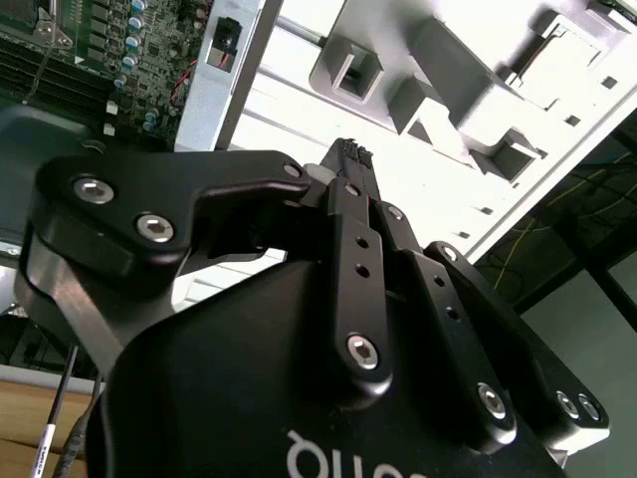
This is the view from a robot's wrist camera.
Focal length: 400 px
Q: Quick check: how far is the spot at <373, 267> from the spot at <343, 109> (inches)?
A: About 11.2 in apart.
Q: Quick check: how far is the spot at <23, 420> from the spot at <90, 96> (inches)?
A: About 43.4 in apart.
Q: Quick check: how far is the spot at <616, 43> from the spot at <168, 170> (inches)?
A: About 15.3 in apart.
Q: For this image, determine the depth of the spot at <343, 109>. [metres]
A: 0.352 m, roughly.
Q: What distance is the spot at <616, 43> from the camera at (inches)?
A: Approximately 12.5 in.
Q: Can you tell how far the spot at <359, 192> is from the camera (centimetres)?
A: 13.2 cm from the camera.
